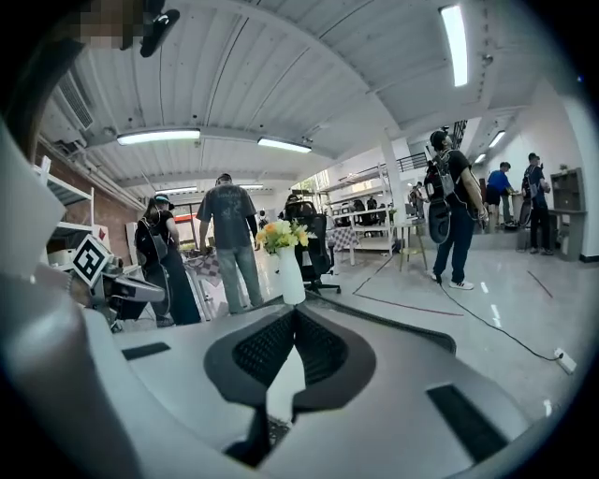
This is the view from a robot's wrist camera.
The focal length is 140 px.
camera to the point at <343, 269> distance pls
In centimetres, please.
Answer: ~252.3 cm.
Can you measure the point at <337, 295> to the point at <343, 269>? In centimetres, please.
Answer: ~90.8 cm.
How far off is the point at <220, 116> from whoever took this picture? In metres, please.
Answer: ~1.649 m.
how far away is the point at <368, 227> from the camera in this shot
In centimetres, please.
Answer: ~311.1 cm.
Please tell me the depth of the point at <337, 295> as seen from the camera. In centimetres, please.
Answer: ~169.0 cm.
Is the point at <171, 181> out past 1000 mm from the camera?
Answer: Yes.
